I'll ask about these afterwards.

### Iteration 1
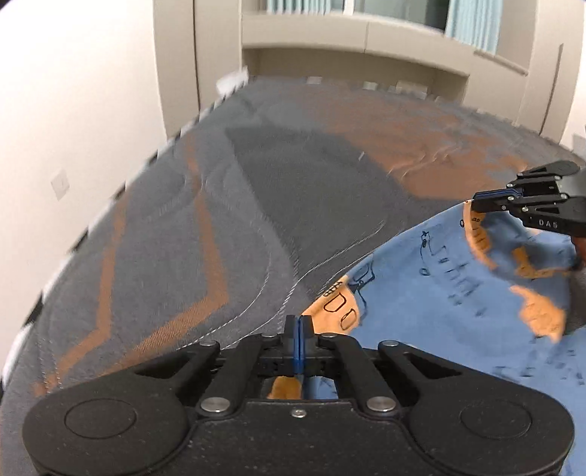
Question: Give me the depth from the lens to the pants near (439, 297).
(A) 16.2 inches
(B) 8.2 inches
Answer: B

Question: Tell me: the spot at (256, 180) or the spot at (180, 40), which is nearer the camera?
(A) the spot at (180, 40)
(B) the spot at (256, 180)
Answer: B

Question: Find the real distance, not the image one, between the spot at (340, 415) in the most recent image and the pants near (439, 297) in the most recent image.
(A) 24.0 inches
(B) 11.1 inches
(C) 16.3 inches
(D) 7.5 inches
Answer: D

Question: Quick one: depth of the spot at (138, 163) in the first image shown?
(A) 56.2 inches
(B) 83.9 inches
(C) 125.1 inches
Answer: A


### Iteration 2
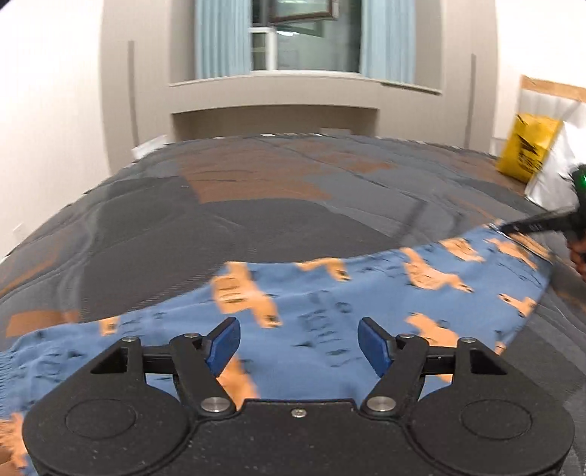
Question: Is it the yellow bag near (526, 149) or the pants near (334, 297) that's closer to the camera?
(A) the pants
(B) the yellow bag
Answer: A

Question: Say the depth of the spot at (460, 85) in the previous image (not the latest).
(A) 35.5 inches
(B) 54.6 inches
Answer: B

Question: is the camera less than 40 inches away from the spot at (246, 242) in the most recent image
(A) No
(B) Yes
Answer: B

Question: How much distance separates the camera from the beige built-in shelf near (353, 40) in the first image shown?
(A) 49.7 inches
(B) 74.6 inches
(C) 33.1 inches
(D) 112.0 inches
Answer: A

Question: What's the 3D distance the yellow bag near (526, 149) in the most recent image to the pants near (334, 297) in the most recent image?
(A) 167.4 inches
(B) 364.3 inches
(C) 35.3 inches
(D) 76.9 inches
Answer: C

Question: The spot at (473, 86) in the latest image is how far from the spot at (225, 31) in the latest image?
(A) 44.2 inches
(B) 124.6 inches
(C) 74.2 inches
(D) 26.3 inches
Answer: C

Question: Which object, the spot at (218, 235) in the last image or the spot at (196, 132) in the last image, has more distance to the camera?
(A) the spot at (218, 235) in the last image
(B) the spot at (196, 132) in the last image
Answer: B

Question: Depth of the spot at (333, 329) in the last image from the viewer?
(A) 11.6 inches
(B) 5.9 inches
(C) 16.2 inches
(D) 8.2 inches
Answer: D

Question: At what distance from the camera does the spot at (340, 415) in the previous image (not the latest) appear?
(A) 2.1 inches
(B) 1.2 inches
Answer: A

